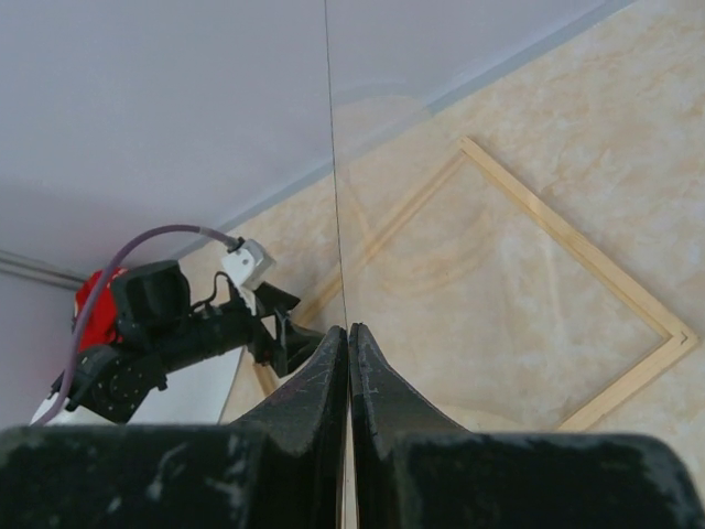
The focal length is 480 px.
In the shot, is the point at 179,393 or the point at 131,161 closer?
the point at 131,161

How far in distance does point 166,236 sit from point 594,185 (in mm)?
726

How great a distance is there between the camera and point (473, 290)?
1.701 feet

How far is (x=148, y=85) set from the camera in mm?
604

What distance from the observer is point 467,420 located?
1.580ft

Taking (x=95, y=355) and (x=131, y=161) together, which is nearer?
(x=95, y=355)

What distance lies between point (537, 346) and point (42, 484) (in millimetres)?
490

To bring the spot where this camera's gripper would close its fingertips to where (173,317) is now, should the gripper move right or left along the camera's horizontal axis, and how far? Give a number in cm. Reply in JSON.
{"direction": "left", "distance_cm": 19.0}

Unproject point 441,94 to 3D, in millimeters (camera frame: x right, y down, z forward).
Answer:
(121, -231, 645)

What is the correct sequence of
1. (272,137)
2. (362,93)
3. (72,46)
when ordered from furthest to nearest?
(272,137) → (362,93) → (72,46)

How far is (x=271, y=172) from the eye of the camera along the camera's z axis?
775 millimetres

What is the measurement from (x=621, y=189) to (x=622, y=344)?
0.510 ft

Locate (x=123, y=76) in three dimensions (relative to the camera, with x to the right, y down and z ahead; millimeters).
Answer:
(-280, -230, 587)

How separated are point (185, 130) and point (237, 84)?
0.116 metres

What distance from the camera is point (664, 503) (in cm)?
3.0

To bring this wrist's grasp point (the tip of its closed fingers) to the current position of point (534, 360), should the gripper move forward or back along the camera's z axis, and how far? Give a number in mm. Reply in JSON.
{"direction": "forward", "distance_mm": 318}

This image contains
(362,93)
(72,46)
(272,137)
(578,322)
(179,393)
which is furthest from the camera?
(179,393)

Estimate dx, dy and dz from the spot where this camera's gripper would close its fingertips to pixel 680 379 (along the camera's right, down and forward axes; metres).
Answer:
(0.277, 0.076, 0.242)

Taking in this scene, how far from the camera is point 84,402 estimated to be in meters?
0.446

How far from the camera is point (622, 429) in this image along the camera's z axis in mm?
405

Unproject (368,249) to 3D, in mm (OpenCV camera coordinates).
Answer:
(21, -19, 611)

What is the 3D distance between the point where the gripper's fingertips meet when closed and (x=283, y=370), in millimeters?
435

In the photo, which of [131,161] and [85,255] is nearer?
[131,161]

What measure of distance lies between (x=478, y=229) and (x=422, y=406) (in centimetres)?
47.9

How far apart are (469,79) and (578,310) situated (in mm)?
340

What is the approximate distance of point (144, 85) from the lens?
0.603 meters

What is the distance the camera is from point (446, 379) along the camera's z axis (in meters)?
0.504
